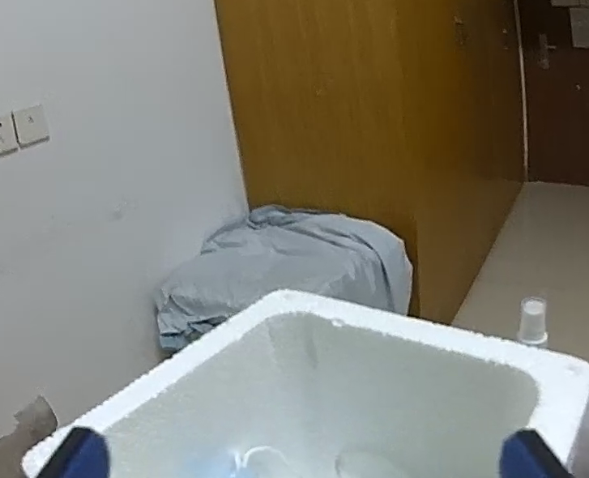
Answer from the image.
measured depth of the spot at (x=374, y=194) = 144 cm
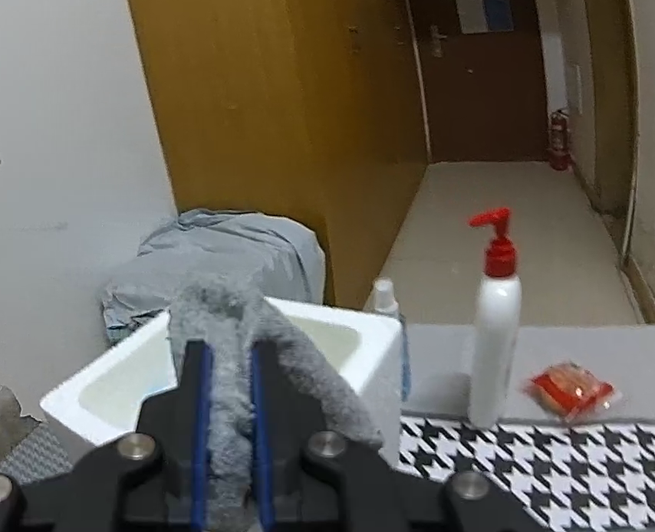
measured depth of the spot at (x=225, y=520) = 10 cm
